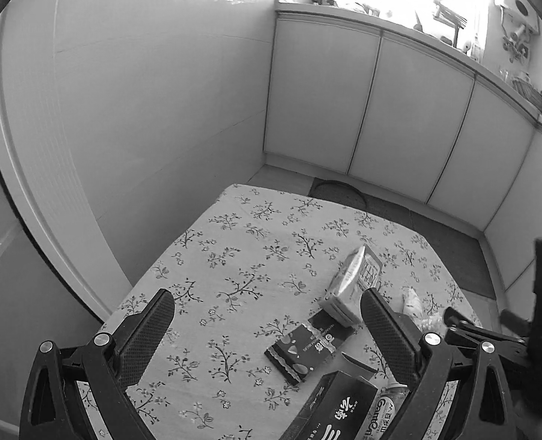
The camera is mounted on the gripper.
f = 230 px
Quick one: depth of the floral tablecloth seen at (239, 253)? 13.9 inches
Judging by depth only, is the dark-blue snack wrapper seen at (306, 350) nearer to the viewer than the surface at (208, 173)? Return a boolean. true
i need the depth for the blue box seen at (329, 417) 6.2 inches
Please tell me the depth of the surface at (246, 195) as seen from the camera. 18.6 inches
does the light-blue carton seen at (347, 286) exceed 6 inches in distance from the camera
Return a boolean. true
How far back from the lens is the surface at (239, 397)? 7.8 inches
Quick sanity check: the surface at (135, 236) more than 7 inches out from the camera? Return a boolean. true
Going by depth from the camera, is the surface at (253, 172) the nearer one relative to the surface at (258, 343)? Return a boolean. false
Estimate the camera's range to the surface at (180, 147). 19.8 inches
